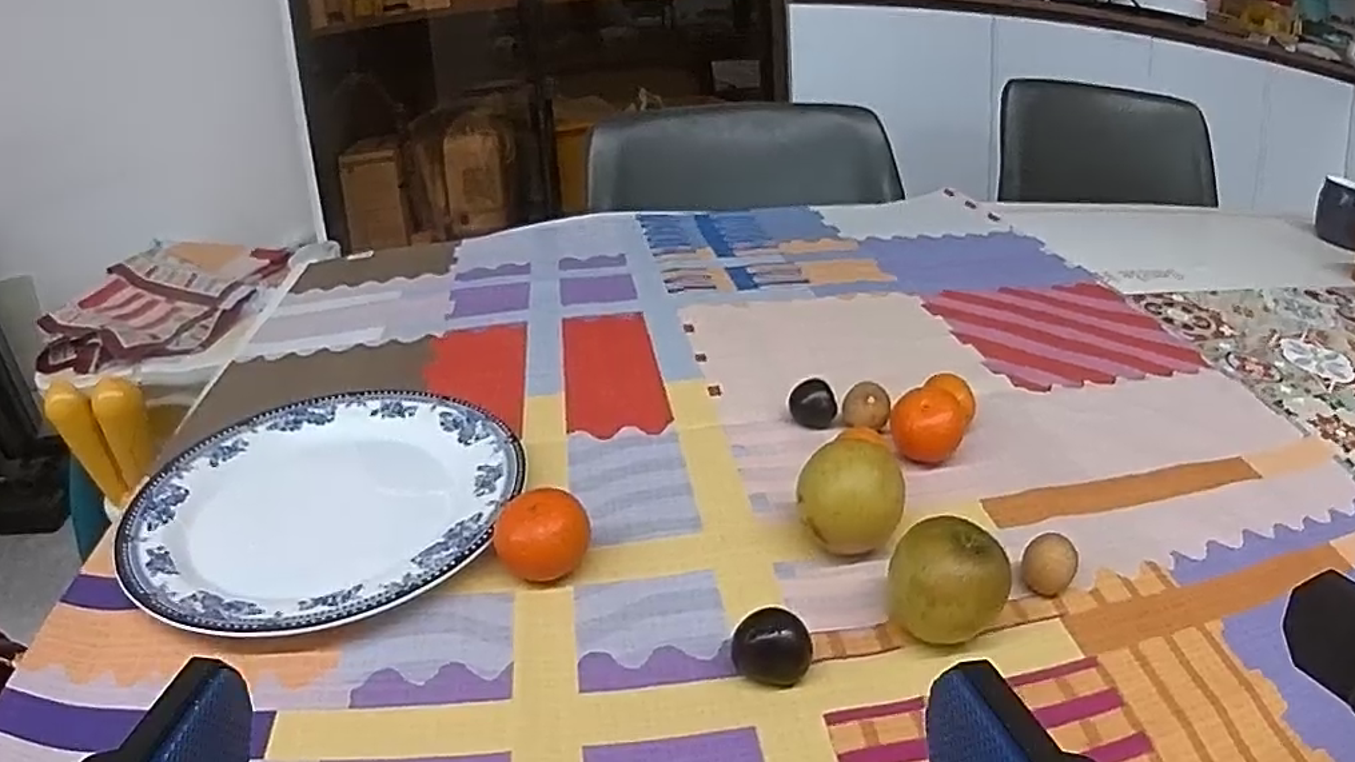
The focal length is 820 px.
Query: how far the small tan fruit at pixel 1047,565 from the orange at pixel 542,535
Result: 0.212 m
Query: Of the orange at pixel 542,535 and the blue-and-white plate, which lies nearer to the camera?
Result: the orange
Query: what depth is the small tan fruit at pixel 1047,565 at
Result: 0.299 m
